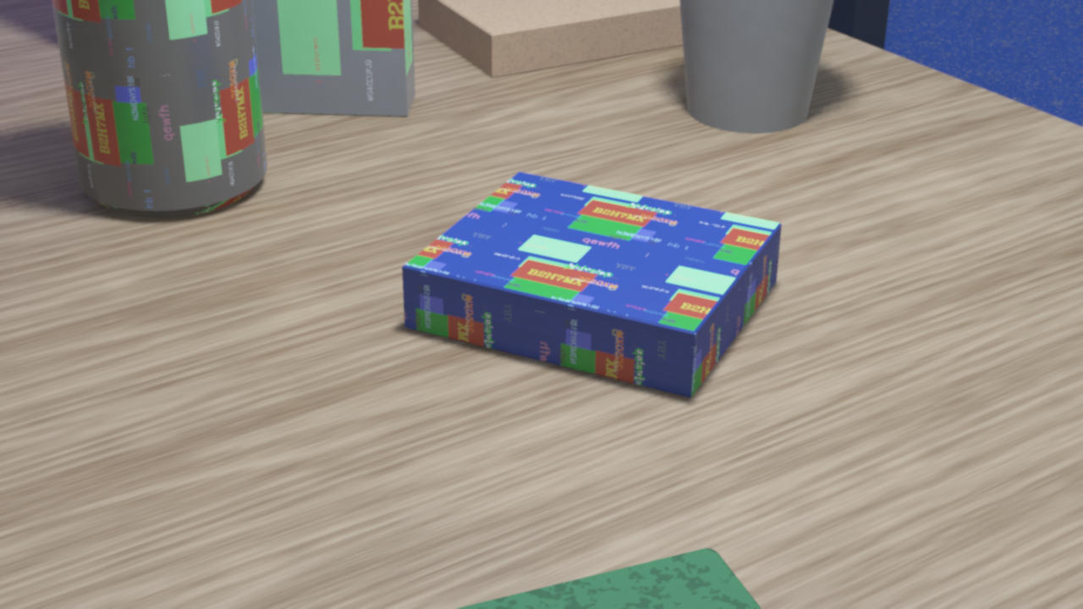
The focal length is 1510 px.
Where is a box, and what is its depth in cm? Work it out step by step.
Pixel: (595, 281)
Opposite edges: (424, 248), (751, 313)
Span in pixels = sqrt((751 - 424)^2 + (313 - 248)^2) = 333 px
True span: about 12.1 cm
Distance = focal length * true span / span in pixels = 1510 * 12.1 / 333 = 54.9 cm
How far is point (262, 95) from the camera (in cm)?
73.1
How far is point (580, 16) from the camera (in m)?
0.80
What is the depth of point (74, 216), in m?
0.63
